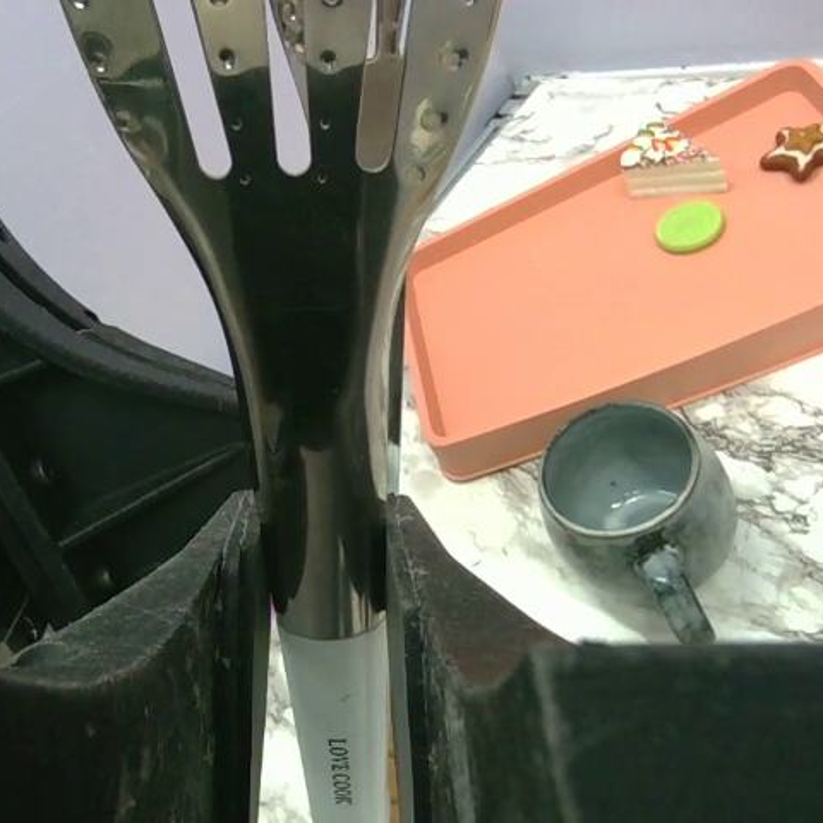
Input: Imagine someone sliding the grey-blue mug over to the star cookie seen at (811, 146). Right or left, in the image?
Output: right
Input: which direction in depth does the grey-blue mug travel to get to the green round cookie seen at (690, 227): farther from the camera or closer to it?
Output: farther
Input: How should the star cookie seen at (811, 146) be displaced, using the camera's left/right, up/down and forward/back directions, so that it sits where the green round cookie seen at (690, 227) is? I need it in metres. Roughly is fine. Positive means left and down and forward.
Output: (+0.07, +0.05, +0.03)
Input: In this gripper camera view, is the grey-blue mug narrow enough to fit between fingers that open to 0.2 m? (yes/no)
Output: Yes
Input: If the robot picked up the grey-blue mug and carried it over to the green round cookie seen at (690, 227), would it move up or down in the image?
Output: up
